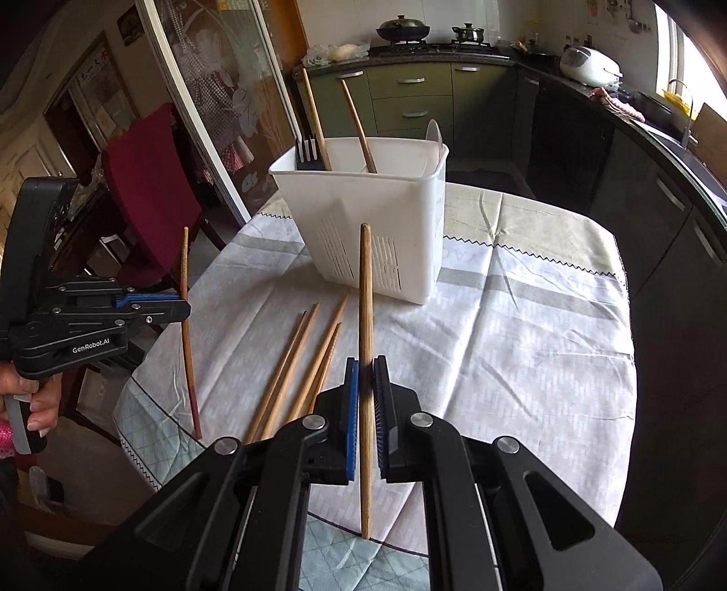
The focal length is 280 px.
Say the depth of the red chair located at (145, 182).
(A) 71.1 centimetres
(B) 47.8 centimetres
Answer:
A
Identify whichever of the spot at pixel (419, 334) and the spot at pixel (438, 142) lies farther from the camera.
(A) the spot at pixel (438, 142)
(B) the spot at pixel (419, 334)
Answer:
B
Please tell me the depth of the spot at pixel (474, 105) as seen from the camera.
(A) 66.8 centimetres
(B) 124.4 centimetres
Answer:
B
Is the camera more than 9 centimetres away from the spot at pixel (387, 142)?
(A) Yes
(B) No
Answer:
A
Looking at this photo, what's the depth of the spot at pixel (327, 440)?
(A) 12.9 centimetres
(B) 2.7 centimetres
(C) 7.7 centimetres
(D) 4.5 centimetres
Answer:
C
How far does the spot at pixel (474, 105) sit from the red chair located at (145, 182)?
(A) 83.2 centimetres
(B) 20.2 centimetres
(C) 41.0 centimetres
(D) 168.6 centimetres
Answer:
D
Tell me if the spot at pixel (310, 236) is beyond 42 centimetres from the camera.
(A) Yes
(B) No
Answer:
B
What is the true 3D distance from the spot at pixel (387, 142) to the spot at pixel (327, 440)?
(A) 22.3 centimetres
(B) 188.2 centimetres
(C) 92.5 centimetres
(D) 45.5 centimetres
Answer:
A
